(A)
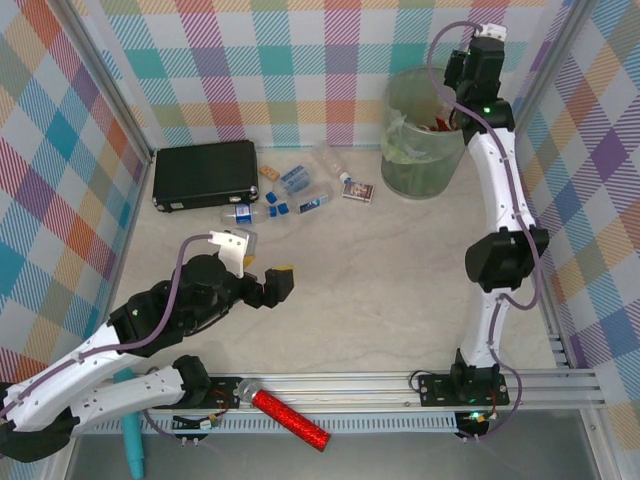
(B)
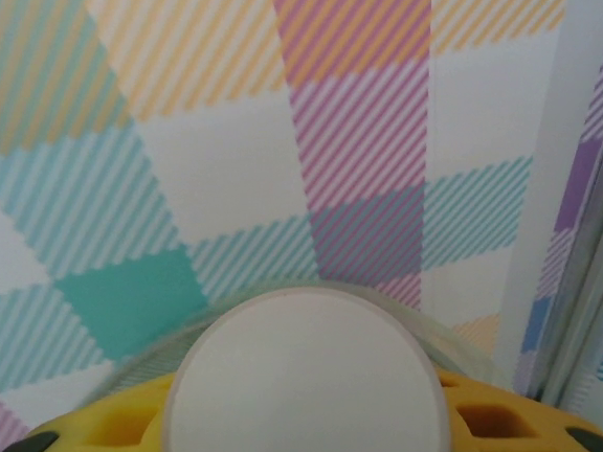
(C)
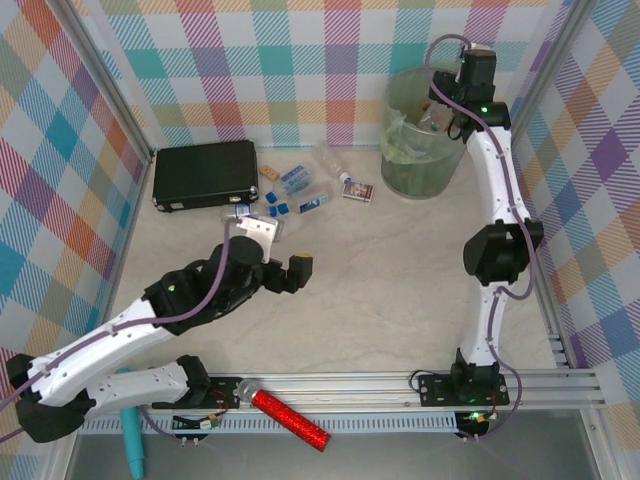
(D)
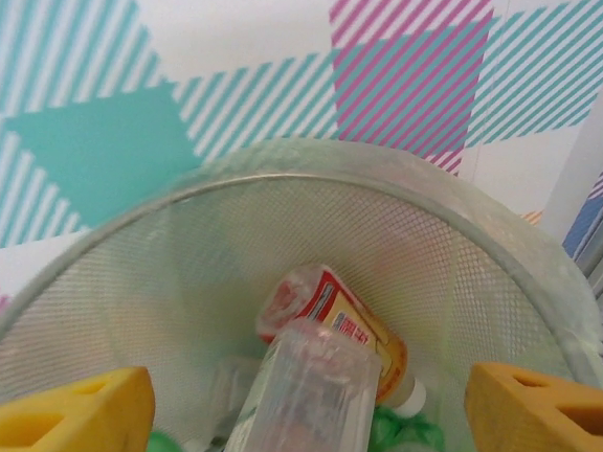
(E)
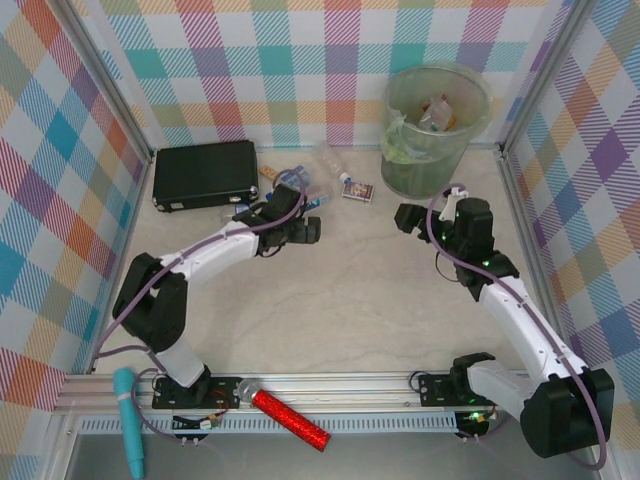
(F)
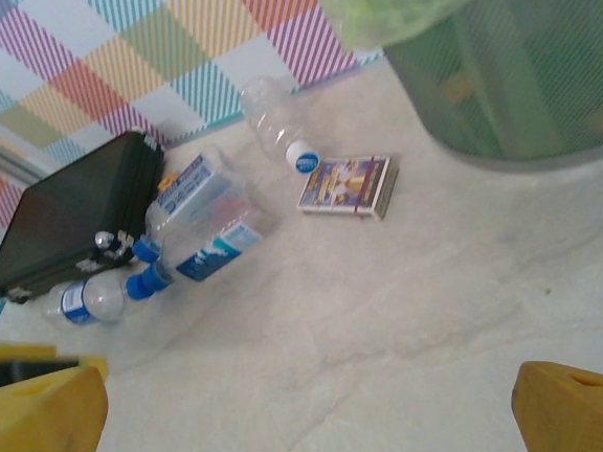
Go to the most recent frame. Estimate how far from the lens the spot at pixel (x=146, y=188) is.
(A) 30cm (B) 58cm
(B) 58cm
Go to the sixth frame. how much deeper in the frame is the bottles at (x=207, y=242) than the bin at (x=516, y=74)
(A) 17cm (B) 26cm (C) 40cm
(A) 17cm
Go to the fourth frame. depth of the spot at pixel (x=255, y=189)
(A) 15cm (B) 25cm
(B) 25cm
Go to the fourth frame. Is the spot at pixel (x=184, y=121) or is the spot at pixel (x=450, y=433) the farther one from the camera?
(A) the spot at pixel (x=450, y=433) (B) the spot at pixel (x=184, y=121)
(A) the spot at pixel (x=450, y=433)
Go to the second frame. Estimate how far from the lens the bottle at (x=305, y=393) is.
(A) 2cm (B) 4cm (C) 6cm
(C) 6cm
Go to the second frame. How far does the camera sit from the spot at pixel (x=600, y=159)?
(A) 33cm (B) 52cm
(A) 33cm
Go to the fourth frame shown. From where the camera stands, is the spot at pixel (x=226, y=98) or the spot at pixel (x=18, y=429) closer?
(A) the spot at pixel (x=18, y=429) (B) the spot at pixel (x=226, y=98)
(A) the spot at pixel (x=18, y=429)
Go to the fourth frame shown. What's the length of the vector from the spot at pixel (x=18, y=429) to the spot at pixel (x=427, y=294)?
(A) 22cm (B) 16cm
(A) 22cm
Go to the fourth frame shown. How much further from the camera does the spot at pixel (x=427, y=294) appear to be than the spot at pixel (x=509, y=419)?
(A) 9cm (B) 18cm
(B) 18cm
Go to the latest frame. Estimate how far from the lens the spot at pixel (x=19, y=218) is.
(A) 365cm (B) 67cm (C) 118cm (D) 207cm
(B) 67cm
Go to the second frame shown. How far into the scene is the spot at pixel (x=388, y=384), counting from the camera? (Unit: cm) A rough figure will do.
6cm
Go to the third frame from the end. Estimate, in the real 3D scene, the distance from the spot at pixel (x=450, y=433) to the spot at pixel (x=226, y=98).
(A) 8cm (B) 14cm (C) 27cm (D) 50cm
(C) 27cm
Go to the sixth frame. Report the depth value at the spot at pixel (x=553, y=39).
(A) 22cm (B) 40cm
(A) 22cm
